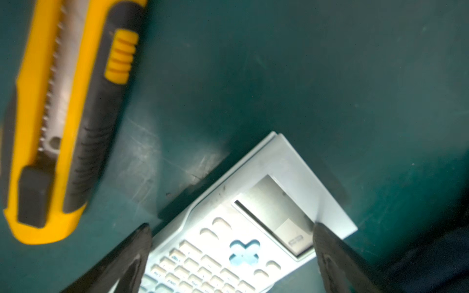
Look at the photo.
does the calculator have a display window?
Yes, near one end.
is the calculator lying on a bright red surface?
No, the surface under it is dark green.
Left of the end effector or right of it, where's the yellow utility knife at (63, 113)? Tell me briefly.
Hmm, left.
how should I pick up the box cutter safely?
By the handle, away from the blade end.
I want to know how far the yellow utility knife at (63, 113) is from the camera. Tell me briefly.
Close to 7.2 centimeters.
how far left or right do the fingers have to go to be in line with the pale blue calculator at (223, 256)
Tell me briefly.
0.5 centimeters left, more or less.
